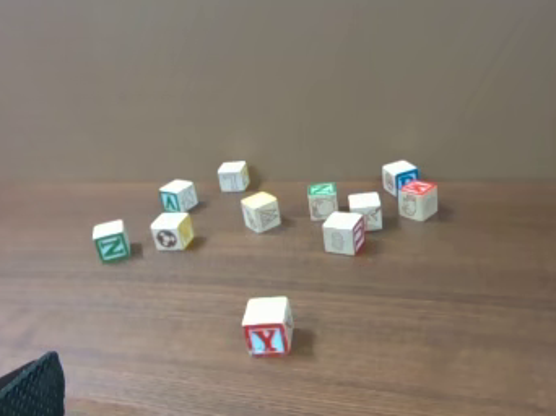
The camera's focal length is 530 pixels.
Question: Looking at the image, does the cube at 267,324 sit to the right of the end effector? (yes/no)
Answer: no

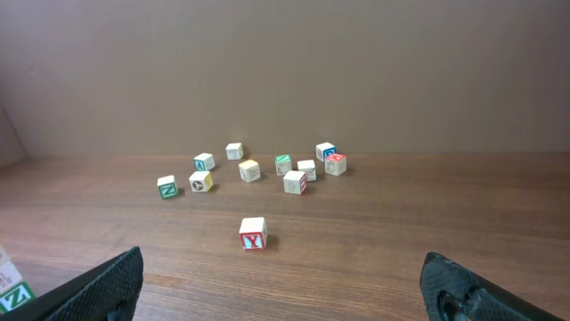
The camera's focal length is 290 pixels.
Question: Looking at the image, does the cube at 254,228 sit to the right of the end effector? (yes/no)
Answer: no

